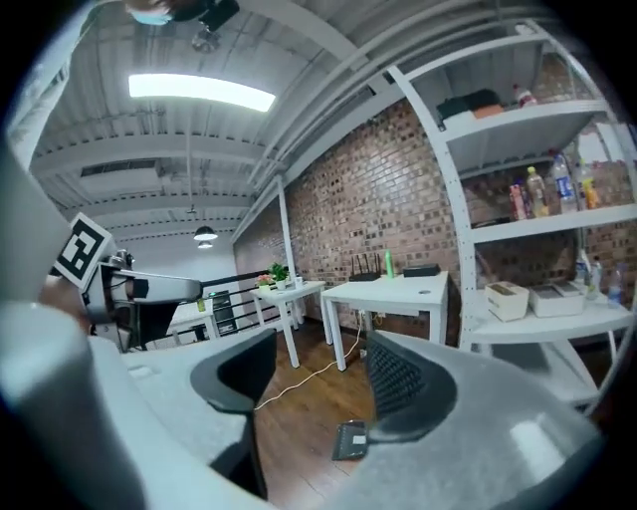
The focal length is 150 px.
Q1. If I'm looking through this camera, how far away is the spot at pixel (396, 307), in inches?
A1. It's roughly 29.0 in from the lens.

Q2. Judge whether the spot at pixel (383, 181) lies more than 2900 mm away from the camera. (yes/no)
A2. no

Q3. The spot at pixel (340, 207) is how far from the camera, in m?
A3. Around 1.657 m.

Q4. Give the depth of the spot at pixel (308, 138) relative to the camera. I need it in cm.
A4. I'd say 190.9 cm.

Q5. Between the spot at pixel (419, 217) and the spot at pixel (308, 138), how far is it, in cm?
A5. Straight line: 192.5 cm.

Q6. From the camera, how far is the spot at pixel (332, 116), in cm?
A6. It's 148.5 cm away.

